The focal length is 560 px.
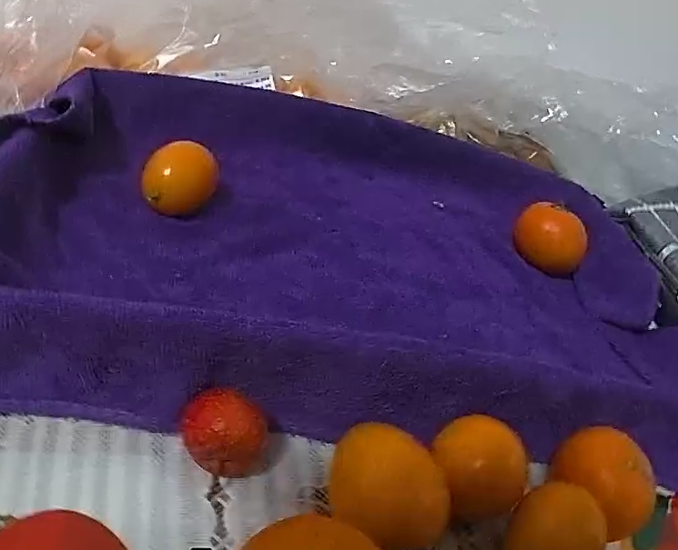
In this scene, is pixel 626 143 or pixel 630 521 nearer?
pixel 630 521

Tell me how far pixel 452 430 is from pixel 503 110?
0.280 meters

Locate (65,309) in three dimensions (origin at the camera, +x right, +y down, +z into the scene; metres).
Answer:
(-0.068, 0.006, 0.129)

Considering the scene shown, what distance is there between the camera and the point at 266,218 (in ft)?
0.829

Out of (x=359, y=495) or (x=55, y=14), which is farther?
(x=55, y=14)

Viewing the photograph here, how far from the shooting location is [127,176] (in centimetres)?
25.2

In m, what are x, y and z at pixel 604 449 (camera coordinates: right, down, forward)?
(0.087, 0.052, 0.161)

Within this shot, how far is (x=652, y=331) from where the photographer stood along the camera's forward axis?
0.276 m

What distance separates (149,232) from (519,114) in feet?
0.861

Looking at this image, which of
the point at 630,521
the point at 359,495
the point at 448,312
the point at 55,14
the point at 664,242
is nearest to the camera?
the point at 359,495

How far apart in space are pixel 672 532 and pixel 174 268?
0.733ft

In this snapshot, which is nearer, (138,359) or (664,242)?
(138,359)

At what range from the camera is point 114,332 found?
13.4cm

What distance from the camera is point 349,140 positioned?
1.057ft

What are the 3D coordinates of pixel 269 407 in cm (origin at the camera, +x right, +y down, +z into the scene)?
(-1.9, 3.7, 15.2)

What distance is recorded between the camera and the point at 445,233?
300 mm

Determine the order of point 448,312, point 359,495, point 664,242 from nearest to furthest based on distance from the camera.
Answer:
point 359,495
point 448,312
point 664,242

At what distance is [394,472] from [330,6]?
0.327m

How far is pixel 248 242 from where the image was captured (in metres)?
0.233

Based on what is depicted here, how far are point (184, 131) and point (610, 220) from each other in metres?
0.265

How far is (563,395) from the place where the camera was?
172 mm

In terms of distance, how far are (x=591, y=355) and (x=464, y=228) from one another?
0.101 m

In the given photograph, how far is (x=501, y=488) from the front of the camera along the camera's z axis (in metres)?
0.142
